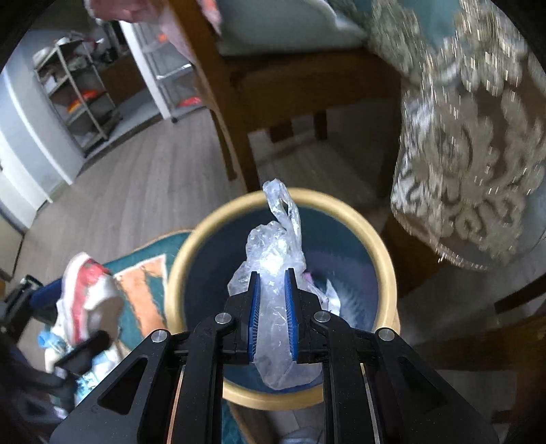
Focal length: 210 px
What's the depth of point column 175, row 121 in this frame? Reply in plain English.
Relative to the camera, point column 175, row 121 sits at a depth of 1.12 meters.
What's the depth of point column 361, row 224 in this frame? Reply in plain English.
Relative to the camera, point column 361, row 224 sits at a depth of 0.23 meters.
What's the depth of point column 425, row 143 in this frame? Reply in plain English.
Relative to the camera, point column 425, row 143 sits at a depth of 0.12 meters.
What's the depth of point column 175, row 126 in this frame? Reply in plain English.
Relative to the camera, point column 175, row 126 sits at a depth of 1.09 meters.
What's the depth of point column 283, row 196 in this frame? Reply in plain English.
Relative to the camera, point column 283, row 196 sits at a depth of 0.16 meters.
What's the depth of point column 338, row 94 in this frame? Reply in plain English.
Relative to the camera, point column 338, row 94 sits at a depth of 0.24 meters.
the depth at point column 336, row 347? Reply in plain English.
Judging by eye, point column 336, row 347 is 0.06 meters from the camera.
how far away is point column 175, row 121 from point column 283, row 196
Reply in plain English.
The segment joining point column 283, row 196 and point column 175, row 121 has a length of 1.32 meters.
